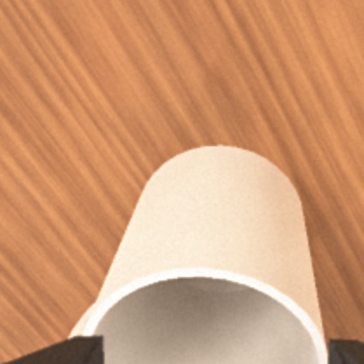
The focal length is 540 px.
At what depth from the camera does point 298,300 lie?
0.173 meters

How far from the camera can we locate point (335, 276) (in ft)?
0.956

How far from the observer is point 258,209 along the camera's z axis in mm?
213

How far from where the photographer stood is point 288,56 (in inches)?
9.78

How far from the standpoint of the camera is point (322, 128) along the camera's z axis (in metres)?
0.259

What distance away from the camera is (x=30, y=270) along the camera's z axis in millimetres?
314

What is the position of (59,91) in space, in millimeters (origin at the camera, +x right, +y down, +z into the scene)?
(-57, -42, 268)

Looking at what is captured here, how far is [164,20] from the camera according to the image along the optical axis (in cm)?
24.9

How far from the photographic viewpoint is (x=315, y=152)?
0.264 meters

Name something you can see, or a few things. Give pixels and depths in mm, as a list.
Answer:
- mug (211, 326): 272 mm
